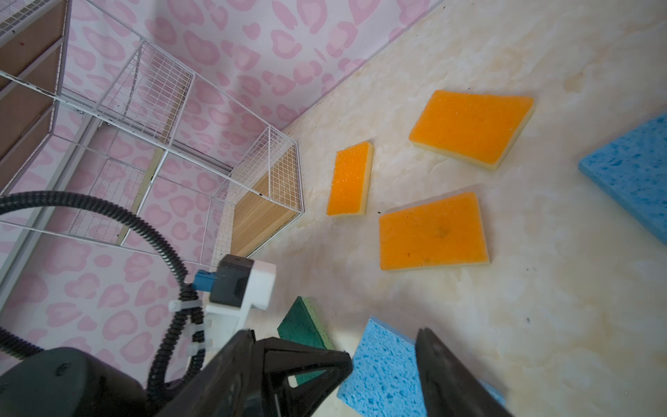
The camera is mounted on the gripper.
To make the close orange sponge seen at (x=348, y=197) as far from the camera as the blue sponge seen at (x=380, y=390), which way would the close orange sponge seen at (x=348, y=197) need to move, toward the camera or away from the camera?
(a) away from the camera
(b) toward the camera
b

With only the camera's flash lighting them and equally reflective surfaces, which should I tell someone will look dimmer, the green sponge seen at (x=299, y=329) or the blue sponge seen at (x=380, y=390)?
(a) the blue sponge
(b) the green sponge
b

